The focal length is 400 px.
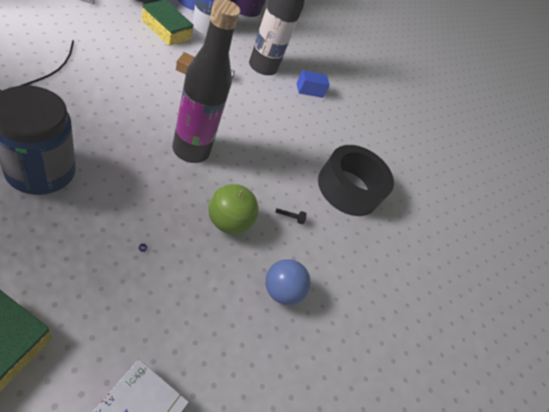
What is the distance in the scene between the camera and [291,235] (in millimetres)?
580

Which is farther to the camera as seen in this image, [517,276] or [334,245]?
[517,276]

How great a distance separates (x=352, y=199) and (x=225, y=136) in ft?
0.74

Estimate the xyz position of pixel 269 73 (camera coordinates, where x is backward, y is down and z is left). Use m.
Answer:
(-0.778, -0.258, 0.010)

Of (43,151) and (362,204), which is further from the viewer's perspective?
(362,204)

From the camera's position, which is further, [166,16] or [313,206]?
[166,16]

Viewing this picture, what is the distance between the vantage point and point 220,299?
48.8 centimetres

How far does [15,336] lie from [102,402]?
0.10 metres

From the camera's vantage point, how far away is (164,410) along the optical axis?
1.234 ft

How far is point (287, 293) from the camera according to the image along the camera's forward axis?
47.5 centimetres

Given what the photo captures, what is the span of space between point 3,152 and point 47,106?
7.0 centimetres

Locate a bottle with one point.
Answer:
(206, 87)

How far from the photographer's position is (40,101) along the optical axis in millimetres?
429

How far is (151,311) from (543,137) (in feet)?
3.25

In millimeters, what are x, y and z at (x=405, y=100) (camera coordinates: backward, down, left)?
(-891, -229, -284)

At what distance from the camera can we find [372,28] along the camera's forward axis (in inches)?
40.96

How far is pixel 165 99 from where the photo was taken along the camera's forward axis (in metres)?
0.65

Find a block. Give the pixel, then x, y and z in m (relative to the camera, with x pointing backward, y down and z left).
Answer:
(312, 84), at (-0.765, -0.231, -0.072)

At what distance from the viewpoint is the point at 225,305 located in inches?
19.14
